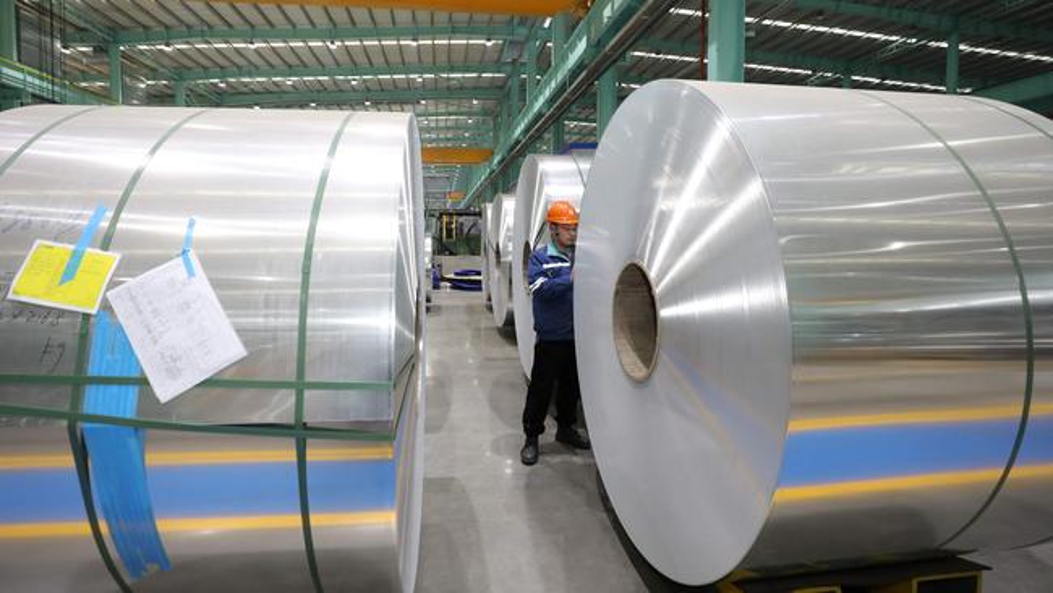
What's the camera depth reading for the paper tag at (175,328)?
~2.0 m

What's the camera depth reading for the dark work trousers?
~4.2 m

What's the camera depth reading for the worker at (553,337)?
~4.2 m

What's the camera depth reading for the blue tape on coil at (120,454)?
~2.0 m

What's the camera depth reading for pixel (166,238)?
~2.1 m

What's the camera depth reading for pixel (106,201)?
~2.1 m

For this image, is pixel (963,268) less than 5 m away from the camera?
Yes

